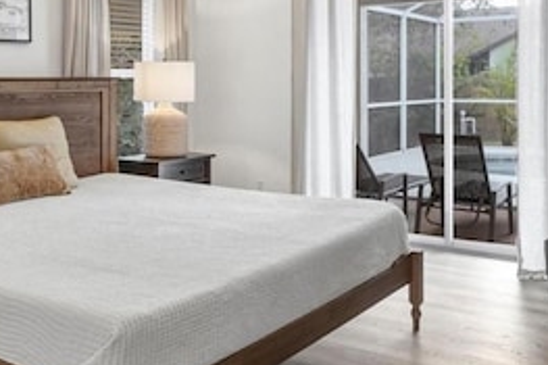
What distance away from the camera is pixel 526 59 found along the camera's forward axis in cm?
463

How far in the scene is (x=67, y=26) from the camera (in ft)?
15.3

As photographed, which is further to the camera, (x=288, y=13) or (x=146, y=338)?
(x=288, y=13)

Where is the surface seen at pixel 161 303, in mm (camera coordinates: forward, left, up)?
(2051, 335, -352)

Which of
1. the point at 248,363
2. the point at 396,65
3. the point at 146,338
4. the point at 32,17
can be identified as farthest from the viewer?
the point at 396,65

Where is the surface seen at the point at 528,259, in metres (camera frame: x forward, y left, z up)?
(4.70, -1.62, -0.48)

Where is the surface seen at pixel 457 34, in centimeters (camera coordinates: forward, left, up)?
(516, -133, 109)

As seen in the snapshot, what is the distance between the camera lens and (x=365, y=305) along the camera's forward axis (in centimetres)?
322

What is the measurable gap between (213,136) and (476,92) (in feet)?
7.26

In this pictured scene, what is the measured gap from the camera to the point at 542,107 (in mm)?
4612

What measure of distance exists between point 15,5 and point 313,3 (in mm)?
2251

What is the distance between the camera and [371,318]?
12.6ft

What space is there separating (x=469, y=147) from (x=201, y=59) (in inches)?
93.4

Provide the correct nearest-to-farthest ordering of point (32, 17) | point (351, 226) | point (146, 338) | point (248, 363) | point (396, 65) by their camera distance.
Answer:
point (146, 338) < point (248, 363) < point (351, 226) < point (32, 17) < point (396, 65)

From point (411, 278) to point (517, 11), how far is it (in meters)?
2.15

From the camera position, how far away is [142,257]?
8.34 feet

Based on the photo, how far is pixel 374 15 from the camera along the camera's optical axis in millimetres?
5450

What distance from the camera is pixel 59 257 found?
98.1 inches

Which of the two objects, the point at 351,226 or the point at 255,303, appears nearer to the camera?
the point at 255,303

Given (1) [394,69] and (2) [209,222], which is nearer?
(2) [209,222]

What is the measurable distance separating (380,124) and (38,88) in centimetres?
268

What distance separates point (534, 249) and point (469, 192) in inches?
28.6

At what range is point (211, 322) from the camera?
2.19m
